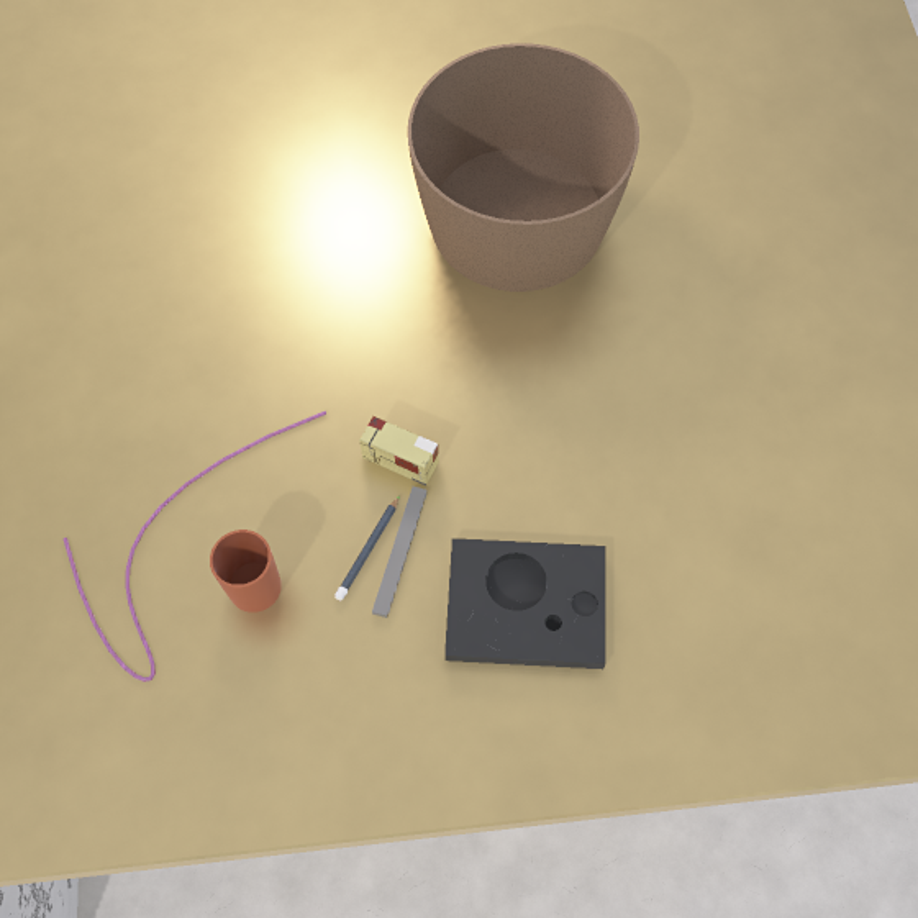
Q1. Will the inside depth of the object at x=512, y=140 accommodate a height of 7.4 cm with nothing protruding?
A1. yes

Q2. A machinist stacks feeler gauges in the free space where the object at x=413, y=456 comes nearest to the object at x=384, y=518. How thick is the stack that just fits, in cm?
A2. 1.8

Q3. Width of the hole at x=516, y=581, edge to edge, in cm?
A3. 4.6

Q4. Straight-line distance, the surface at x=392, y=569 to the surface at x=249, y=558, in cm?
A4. 10.8

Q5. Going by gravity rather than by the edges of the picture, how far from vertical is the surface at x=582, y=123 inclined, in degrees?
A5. 8

